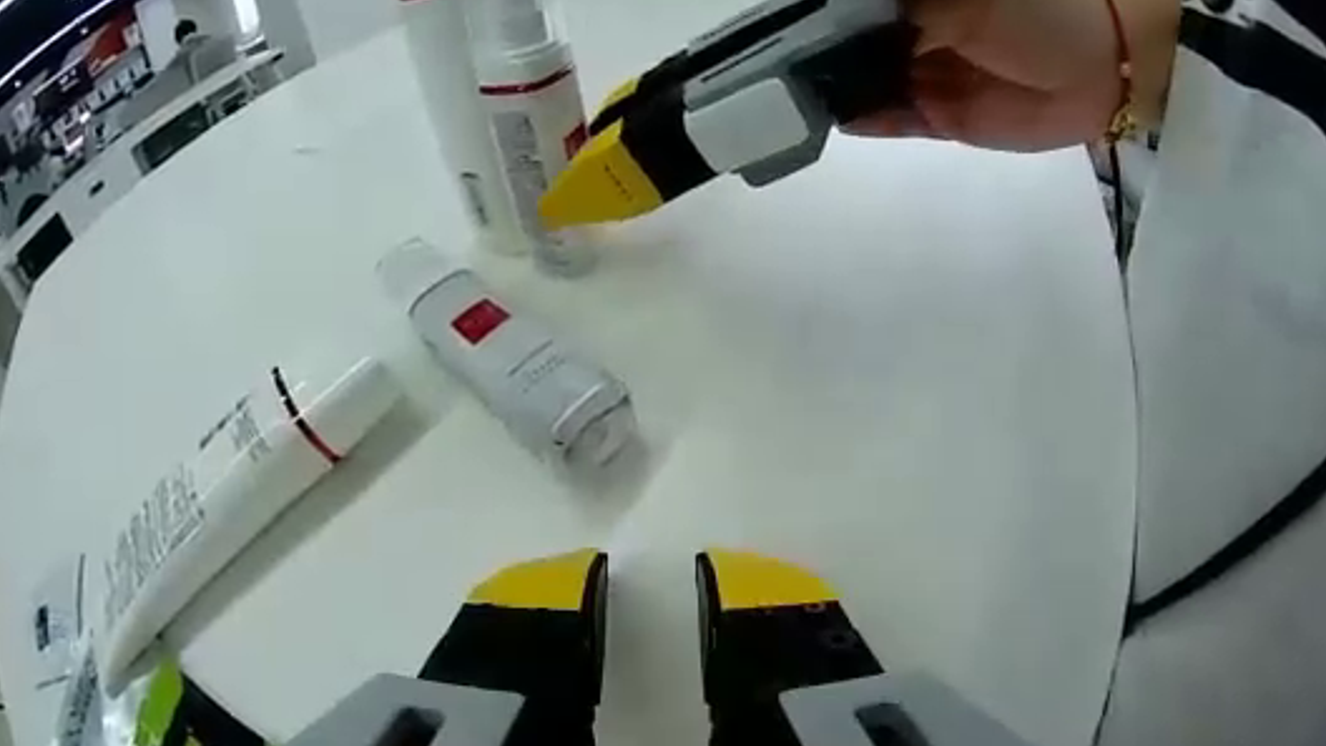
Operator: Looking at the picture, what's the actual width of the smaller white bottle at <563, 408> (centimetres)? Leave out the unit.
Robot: 2.7
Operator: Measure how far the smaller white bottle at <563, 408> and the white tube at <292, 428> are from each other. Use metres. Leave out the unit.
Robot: 0.090
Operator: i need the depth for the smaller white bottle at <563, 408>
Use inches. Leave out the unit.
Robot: 5.2
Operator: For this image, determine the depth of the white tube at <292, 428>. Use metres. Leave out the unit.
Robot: 0.136
